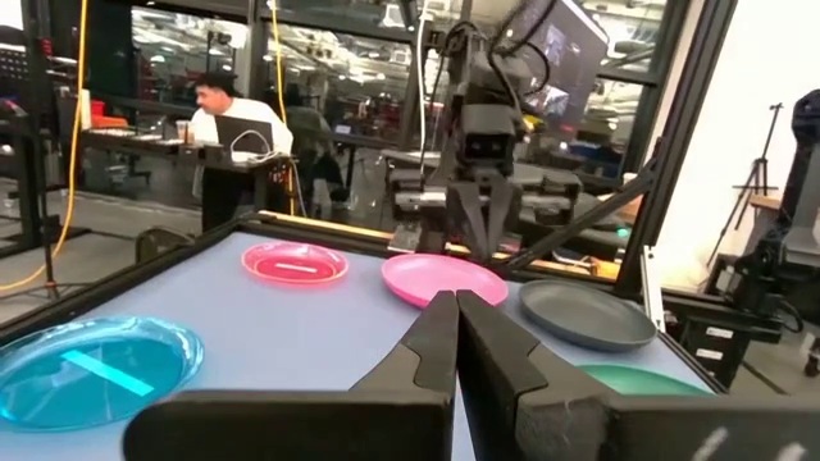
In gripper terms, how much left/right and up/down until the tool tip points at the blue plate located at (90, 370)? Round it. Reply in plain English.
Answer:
The alignment correction needed for the blue plate in the gripper's frame is 11 inches to the left and 7 inches down.
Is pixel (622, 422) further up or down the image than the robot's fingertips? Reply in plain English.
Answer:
In the image, pixel (622, 422) appears further down.
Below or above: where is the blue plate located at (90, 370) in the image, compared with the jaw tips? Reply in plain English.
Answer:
In the image, the blue plate located at (90, 370) is below the jaw tips.
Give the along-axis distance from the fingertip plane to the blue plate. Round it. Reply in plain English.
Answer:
The blue plate lies ahead of the gripper tips, along the gripper axis, by 8 inches.
